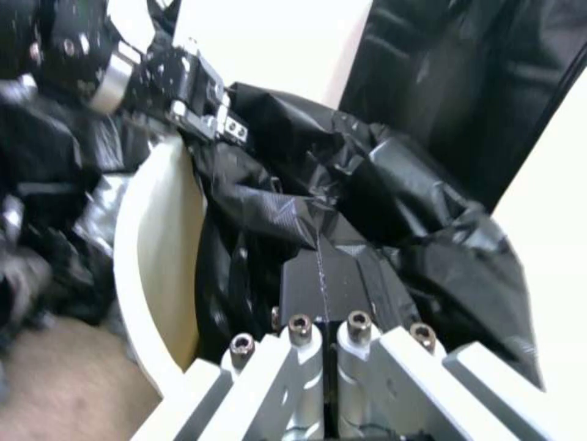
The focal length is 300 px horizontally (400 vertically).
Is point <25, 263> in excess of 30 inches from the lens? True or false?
False.

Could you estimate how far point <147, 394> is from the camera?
Depth: 20.0 inches.

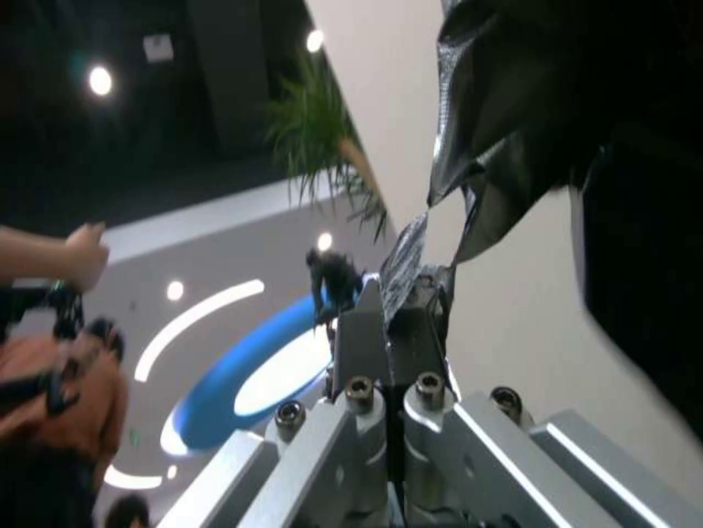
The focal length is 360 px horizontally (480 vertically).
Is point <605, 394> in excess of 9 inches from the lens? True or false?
True.

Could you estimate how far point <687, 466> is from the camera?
Depth: 12.0 inches.

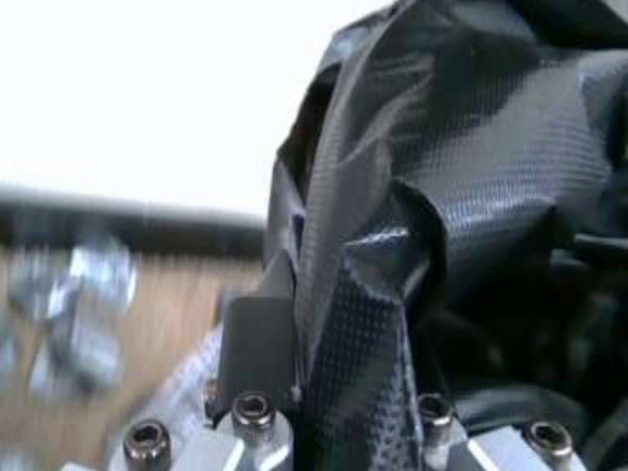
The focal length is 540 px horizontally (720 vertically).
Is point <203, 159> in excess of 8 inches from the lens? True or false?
True.

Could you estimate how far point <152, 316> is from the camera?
Depth: 19.2 inches.

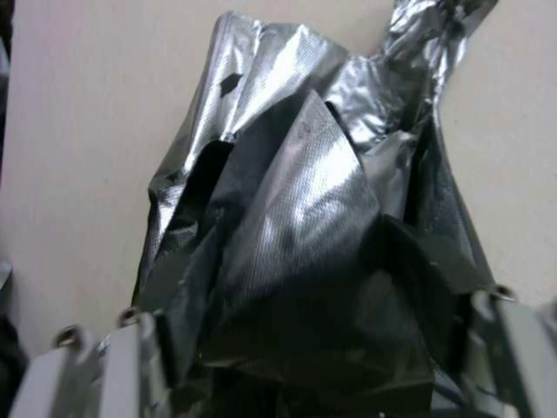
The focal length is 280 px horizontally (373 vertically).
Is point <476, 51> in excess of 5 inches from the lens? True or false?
True.

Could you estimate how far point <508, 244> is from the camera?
Depth: 8.2 inches.

